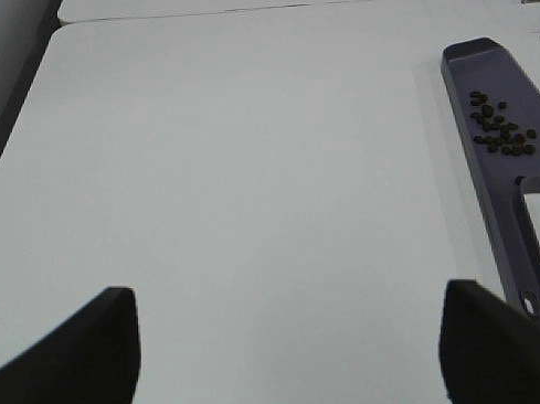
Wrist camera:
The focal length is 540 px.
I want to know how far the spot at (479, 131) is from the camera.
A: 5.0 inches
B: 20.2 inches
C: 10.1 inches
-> B
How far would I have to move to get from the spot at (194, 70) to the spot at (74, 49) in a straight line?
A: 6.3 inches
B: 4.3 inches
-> A
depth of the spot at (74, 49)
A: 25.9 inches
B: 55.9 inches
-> A
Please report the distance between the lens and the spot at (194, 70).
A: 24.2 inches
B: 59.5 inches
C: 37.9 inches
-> A
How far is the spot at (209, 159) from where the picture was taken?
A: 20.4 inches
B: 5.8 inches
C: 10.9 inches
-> A
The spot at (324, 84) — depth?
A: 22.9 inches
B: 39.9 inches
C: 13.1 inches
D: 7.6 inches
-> A
